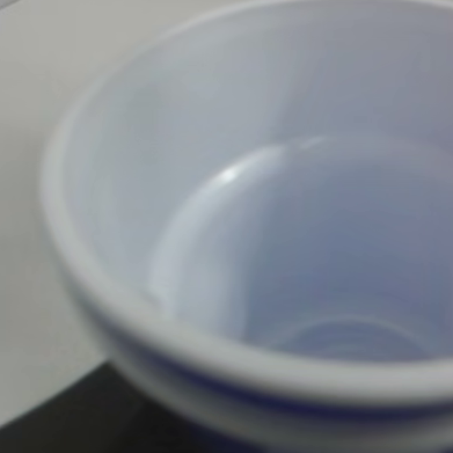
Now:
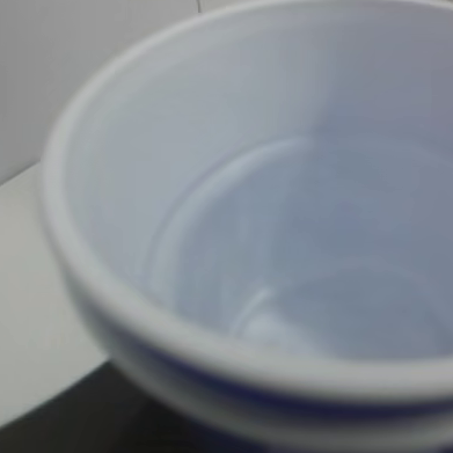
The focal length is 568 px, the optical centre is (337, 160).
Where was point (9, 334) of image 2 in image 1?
out of view
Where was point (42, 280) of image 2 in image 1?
out of view
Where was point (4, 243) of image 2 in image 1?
out of view
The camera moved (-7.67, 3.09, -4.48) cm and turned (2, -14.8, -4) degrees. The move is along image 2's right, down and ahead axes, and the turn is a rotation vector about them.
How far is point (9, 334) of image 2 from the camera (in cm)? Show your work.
Same point in image 1: out of view, so can't triangulate
Estimated depth ≈ 23.8 cm
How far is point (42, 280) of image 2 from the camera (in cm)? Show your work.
Same point in image 1: out of view, so can't triangulate
Estimated depth ≈ 26.0 cm
